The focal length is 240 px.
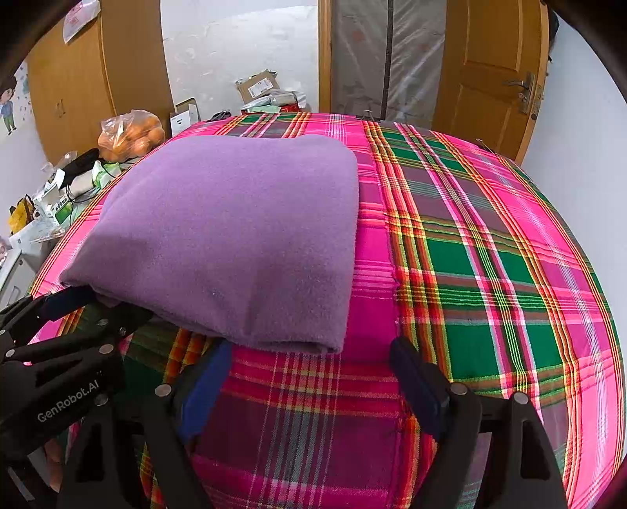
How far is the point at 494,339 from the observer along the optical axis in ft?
0.39

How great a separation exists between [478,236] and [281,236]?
0.18 metres

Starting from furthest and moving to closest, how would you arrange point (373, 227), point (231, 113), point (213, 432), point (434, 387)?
point (231, 113) → point (373, 227) → point (213, 432) → point (434, 387)

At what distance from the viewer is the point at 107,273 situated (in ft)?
0.32

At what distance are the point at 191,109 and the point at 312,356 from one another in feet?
5.22

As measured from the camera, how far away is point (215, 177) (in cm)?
14.5

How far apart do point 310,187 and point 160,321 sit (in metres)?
0.12

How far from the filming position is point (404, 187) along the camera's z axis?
0.725 ft

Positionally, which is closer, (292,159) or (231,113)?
(292,159)

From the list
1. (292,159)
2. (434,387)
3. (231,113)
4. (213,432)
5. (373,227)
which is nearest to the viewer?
(434,387)

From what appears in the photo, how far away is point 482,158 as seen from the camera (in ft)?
1.03

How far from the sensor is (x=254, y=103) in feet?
3.23

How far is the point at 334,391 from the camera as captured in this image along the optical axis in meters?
0.11

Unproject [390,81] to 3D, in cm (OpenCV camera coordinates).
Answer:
(54.1, -132.7, 118.4)

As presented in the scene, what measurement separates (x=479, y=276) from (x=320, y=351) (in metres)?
0.14

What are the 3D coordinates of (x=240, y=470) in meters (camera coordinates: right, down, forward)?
(-0.033, 0.092, 0.081)

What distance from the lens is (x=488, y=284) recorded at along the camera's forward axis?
0.474 ft

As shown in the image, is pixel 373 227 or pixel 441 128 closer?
pixel 373 227

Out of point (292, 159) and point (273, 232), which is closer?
point (273, 232)

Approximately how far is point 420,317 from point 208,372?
0.384 ft

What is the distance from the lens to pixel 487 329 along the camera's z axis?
12.3 centimetres

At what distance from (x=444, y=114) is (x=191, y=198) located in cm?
170.7

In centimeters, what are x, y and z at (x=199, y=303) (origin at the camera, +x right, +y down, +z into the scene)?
(-5.3, 1.4, 10.5)
